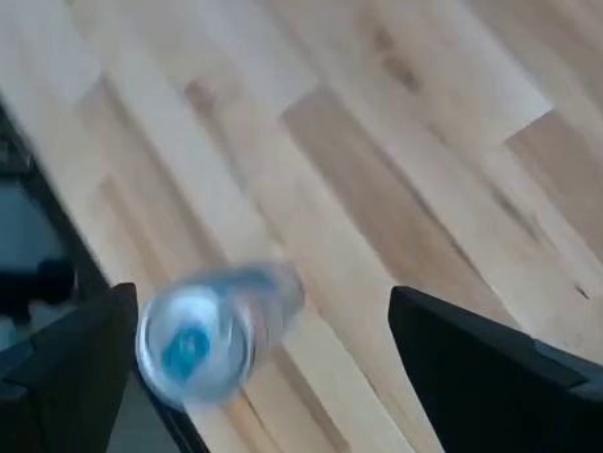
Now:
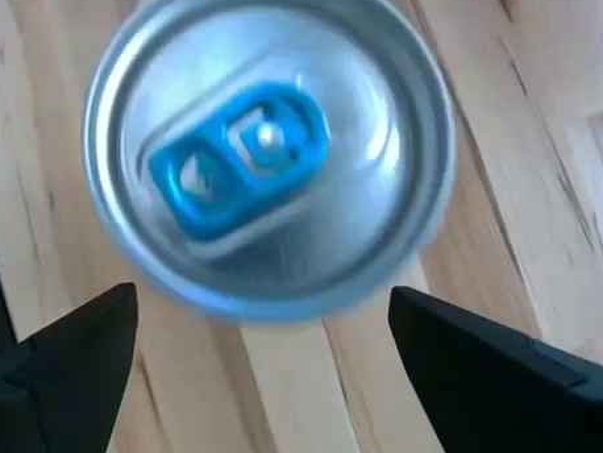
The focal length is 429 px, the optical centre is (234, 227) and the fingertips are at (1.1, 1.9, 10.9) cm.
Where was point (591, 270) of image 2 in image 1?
[544, 260]
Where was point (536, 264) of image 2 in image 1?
[492, 268]
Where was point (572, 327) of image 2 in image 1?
[539, 306]
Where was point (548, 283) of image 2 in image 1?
[508, 279]
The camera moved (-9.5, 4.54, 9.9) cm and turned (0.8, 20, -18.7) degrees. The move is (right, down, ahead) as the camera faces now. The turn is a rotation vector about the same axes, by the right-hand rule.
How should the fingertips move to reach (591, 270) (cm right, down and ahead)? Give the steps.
Match in image 1: (544, 260)
Lens distortion: small
Corrected for the turn = (544, 260) rotated by (-0.8, -20, 18.7) degrees = (336, 322)
Shift in x = 336 - 591 = -255 px
Pixels from centre = 336 - 234 = 102 px
Depth = (focal length × move right - pixels from centre × move ahead) / shift = (429 × (-9.5) - 102 × 9.9) / (-255) = (-4075.5 - 1009.8) / (-255) = -5085.3 / (-255) = 19.9 cm
Right of the camera ≈ 16.8 cm
Down from the camera ≈ 2.0 cm
From the fingertips = (right, down, depth) - fingertips = (16.8, 2.0, 19.9) - (1.1, 1.9, 10.9) = (15.7, 0.1, 9.0) cm
Between the fingers? no
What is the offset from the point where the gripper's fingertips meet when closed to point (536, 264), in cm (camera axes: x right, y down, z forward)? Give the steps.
Match in image 1: (492, 268)
Lens distortion: small
Corrected for the turn = (492, 268) rotated by (-0.8, -20, 18.7) degrees = (297, 317)
Shift in x = 297 - 536 = -239 px
Pixels from centre = 297 - 234 = 63 px
Depth = (focal length × move right - pixels from centre × move ahead) / shift = (429 × (-9.5) - 63 × 9.9) / (-239) = (-4075.5 - 623.7) / (-239) = -4699.2 / (-239) = 19.7 cm
Right of the camera = (x - centre x) × depth / focal length = (536 - 234) × 19.7 / 429 = 13.9 cm
Down from the camera = (y - centre y) × depth / focal length = (264 - 227) × 19.7 / 429 = 1.7 cm
From the fingertips = (right, down, depth) - fingertips = (13.9, 1.7, 19.7) - (1.1, 1.9, 10.9) = (12.8, -0.2, 8.8) cm
Between the fingers? no
